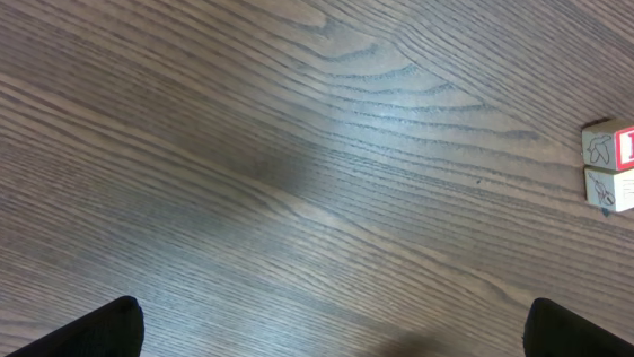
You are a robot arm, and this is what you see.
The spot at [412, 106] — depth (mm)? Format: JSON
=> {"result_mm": 268}
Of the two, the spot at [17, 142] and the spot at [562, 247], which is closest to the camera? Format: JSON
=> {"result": "spot at [17, 142]"}
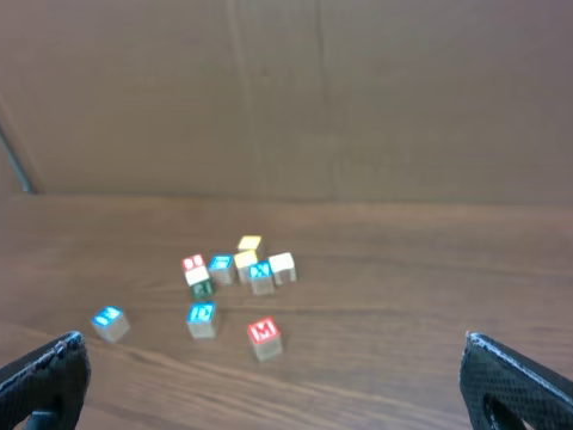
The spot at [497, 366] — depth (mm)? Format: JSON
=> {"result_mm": 82}
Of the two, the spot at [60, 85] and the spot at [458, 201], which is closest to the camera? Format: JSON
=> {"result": "spot at [458, 201]"}
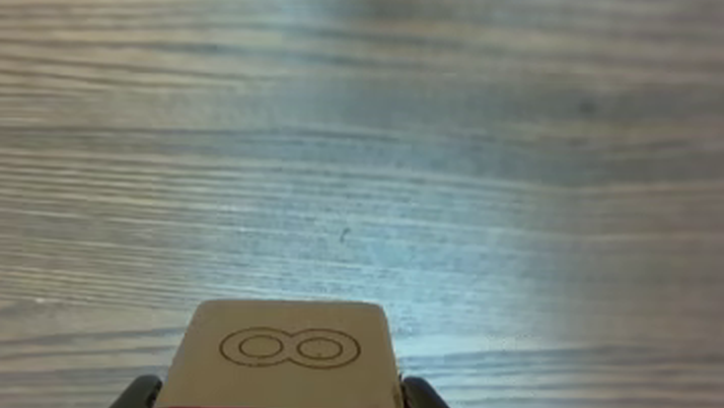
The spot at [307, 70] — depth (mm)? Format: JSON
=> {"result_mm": 241}
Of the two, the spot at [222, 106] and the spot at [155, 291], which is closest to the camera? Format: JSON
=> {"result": "spot at [222, 106]"}
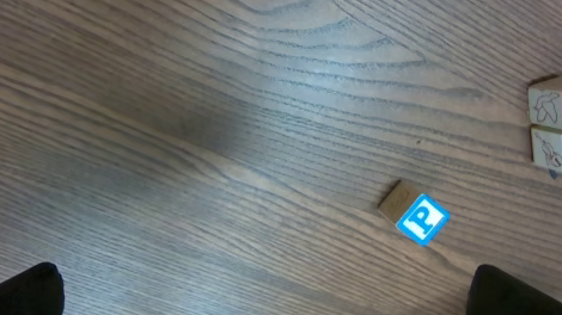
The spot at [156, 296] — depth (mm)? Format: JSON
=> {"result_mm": 287}
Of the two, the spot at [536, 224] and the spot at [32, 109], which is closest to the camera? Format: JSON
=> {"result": "spot at [32, 109]"}
